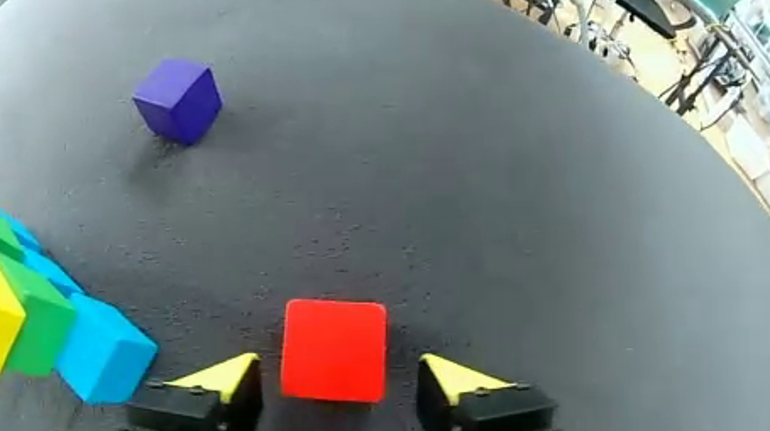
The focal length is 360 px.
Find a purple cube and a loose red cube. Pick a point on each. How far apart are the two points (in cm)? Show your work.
Purple cube: pixel (180, 100), depth ≈ 14.4 cm
Loose red cube: pixel (334, 350), depth ≈ 10.1 cm
Difference across the image ≈ 11.8 cm
Depth difference = 14.4 - 10.1 = 4.3 cm
Distance = sqrt(difference across the image^2 + depth difference^2) = sqrt(11.8^2 + 4.3^2) = 12.6 cm
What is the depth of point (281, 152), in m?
0.166
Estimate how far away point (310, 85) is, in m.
0.185
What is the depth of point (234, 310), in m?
0.135
